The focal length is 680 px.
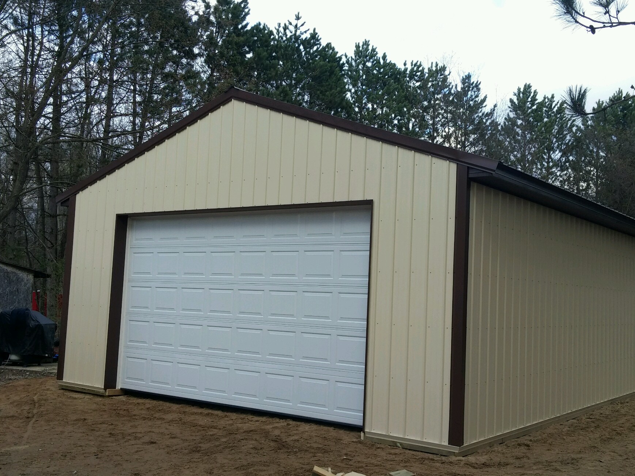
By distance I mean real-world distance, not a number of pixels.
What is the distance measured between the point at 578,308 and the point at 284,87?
1506 centimetres

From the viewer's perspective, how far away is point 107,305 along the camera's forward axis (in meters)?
10.2

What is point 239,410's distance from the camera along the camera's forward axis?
29.0 feet

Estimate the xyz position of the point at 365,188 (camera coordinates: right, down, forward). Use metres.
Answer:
(0.55, -0.56, 7.67)

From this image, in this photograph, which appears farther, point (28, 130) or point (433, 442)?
point (28, 130)

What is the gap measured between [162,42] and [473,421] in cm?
1638

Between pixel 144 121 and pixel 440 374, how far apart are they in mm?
15181

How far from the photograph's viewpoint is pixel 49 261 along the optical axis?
25241mm

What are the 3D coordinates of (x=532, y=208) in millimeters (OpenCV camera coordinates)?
(2639, -360, 8232)

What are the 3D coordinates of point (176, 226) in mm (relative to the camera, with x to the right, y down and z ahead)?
(-2043, -170, 9892)

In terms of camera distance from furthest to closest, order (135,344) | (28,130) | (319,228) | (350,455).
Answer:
(28,130) → (135,344) → (319,228) → (350,455)

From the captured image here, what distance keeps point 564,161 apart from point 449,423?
22.4 m

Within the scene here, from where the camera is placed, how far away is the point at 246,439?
7.33 m

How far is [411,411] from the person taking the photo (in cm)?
702

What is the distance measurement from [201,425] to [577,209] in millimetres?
5581

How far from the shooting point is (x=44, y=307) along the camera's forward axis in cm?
2211

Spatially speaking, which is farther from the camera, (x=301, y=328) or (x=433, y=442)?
(x=301, y=328)

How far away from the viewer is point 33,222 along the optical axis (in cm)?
2766

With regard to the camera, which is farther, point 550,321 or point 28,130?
point 28,130

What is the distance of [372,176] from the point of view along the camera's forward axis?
7.62 meters

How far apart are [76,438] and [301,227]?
11.5ft

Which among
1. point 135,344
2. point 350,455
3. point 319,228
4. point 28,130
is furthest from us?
point 28,130

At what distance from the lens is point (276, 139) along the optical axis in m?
8.55
